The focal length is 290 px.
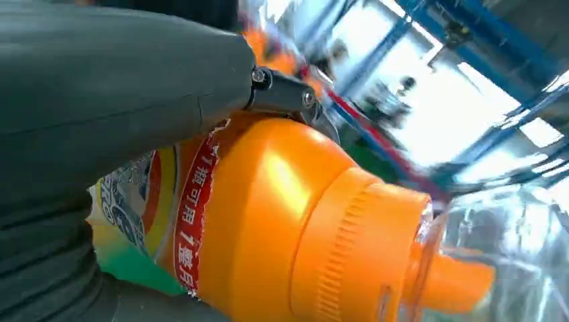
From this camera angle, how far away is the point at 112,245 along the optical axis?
1.248 ft

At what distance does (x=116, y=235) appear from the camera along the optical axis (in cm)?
39.0

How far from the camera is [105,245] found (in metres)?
0.376
